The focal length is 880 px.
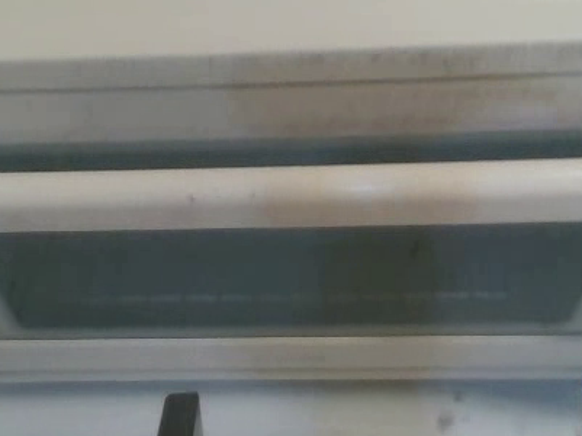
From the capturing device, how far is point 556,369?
533 mm

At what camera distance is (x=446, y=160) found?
1.204ft

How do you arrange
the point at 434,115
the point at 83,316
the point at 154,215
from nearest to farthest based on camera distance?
the point at 154,215 < the point at 434,115 < the point at 83,316

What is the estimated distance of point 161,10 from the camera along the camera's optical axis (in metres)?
0.33

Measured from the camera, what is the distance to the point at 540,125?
0.35 metres

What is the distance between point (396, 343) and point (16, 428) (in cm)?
25.1

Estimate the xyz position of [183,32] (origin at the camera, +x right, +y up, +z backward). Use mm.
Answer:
(-39, 68, -323)

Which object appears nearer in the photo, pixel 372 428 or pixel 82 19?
pixel 82 19

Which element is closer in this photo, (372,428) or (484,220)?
(484,220)

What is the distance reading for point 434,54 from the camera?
0.32 metres

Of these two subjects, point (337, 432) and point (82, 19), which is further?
point (337, 432)

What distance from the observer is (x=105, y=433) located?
55.2 centimetres

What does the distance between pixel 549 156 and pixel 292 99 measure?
0.359 feet

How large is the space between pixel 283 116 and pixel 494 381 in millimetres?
301

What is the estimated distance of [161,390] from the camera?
0.57 metres

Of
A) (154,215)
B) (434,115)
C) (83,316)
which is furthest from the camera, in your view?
(83,316)

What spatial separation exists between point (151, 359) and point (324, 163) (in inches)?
8.52

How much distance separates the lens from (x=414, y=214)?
1.022 feet

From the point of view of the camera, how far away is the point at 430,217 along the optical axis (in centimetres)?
31.2

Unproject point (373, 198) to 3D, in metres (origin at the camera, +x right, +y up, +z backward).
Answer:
(0.028, 0.007, -0.306)

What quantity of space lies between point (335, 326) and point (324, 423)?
78 millimetres

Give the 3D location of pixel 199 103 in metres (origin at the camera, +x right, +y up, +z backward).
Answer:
(-0.035, 0.043, -0.335)
